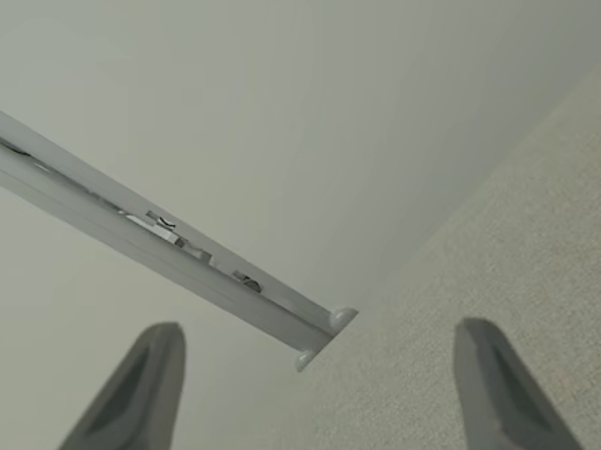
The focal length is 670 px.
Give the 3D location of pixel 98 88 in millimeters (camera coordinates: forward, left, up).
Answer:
(704, 208, 139)

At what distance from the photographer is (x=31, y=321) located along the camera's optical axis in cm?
83.1

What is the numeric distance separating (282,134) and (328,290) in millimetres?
212

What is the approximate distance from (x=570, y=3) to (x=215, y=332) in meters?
0.545

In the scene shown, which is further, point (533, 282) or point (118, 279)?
point (118, 279)

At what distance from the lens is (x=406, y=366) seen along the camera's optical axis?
1.301 feet

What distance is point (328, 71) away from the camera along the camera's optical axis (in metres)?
0.697

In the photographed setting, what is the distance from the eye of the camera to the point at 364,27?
2.218 feet

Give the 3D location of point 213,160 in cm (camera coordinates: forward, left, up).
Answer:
(74.3, 9.6, 6.9)

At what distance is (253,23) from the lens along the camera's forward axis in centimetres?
67.4

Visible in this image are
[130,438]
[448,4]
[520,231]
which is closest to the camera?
[130,438]

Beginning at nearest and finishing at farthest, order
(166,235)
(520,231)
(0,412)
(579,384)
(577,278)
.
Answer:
1. (579,384)
2. (577,278)
3. (520,231)
4. (166,235)
5. (0,412)

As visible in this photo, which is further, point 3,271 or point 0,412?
point 0,412

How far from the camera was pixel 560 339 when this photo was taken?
0.302 metres

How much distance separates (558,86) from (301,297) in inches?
14.89

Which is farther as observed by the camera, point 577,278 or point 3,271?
point 3,271

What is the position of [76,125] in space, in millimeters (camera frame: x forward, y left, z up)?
(724, 238, 104)

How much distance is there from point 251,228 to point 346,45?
23.3 centimetres

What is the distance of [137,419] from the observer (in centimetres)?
8.6

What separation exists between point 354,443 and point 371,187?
16.21 inches

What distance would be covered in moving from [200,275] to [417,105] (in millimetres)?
323

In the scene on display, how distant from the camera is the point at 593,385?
0.893 feet

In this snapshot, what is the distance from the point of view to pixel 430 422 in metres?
0.342
